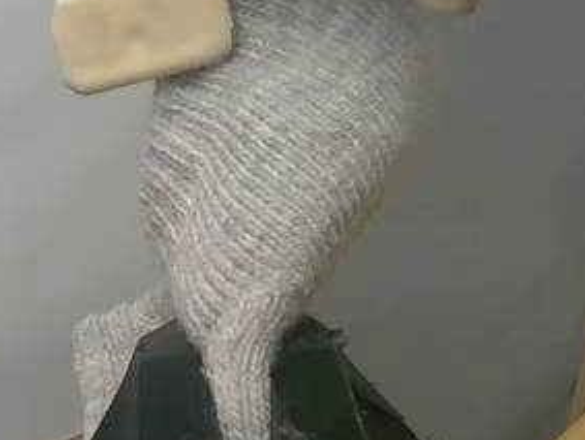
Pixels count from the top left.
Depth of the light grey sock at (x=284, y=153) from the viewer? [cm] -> Around 8.8 cm.
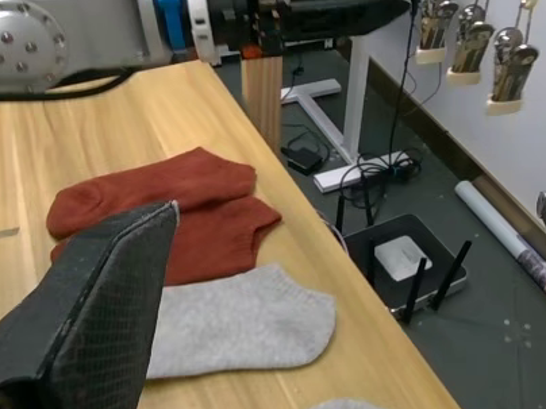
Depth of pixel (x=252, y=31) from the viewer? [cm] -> Around 29.5 cm.
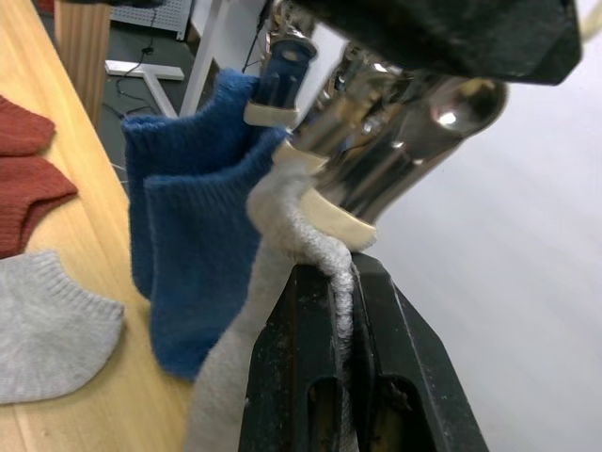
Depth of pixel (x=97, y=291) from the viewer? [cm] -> Around 25.3 cm.
